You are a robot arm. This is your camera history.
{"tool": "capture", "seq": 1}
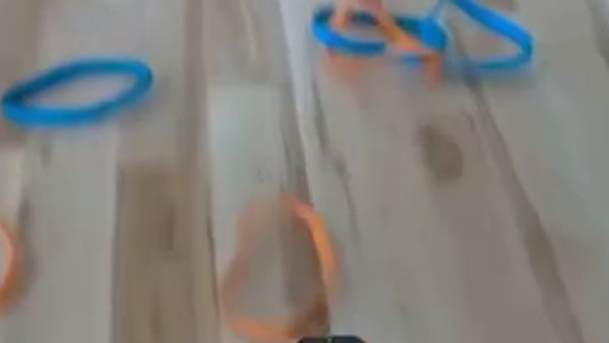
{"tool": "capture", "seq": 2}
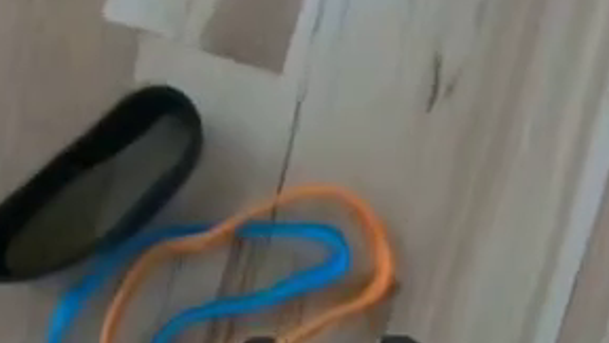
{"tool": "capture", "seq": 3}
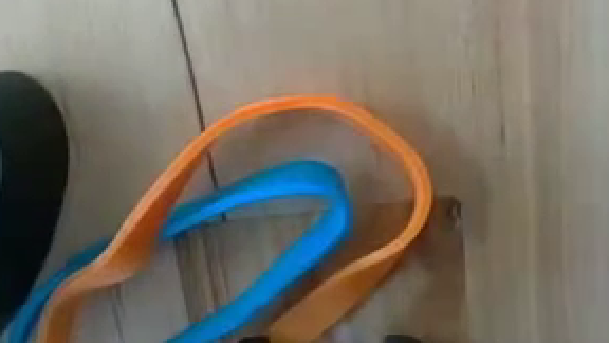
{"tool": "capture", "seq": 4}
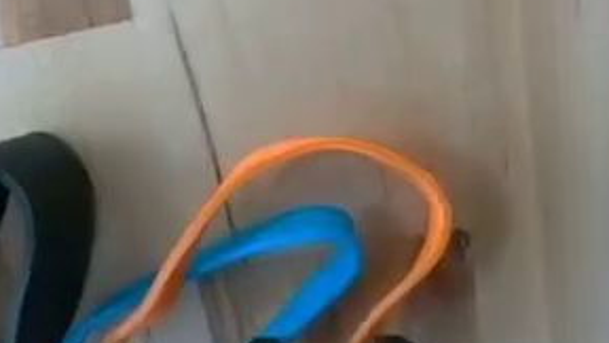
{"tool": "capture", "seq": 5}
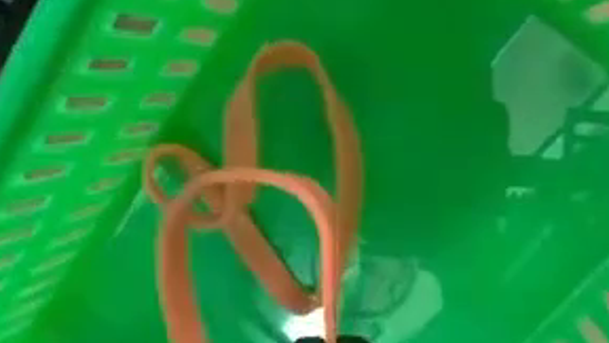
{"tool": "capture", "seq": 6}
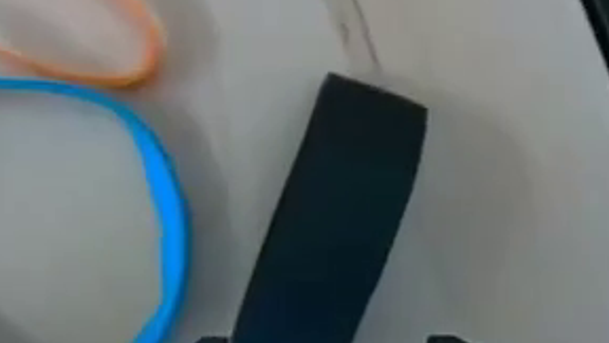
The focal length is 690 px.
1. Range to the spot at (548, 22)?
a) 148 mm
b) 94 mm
a)
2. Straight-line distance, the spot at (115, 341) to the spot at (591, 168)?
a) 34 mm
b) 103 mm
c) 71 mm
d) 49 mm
b)
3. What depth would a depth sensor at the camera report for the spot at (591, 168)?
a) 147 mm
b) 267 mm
a)
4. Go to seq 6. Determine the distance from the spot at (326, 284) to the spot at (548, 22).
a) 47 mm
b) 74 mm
b)
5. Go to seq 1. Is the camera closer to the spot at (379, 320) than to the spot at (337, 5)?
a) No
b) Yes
b)
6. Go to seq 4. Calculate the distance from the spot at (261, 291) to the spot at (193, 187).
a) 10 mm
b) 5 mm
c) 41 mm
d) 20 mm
d)
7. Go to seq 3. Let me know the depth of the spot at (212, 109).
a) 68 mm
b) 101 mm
b)
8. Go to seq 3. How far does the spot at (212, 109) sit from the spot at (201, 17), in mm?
13 mm
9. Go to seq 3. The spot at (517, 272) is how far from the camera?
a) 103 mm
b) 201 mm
a)
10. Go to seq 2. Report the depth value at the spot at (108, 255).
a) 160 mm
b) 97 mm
a)
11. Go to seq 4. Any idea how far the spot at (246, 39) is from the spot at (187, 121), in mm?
15 mm
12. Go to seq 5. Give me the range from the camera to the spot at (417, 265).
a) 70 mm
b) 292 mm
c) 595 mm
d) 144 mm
d)
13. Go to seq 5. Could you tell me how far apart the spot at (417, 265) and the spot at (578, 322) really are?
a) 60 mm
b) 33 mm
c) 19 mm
b)
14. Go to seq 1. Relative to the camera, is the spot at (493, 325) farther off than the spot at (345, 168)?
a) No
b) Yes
a)
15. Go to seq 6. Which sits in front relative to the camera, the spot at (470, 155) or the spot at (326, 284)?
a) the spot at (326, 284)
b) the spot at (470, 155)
a)
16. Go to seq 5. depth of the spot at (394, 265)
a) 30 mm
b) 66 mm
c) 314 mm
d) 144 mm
d)
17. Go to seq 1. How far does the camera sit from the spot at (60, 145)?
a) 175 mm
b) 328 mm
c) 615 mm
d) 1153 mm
b)
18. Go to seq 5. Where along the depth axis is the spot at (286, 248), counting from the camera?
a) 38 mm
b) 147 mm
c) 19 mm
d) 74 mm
b)
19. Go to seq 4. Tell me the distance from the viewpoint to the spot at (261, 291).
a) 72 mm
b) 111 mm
b)
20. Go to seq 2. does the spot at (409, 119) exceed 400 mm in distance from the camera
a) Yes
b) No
b)
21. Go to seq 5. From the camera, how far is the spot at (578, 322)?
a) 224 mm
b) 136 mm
b)
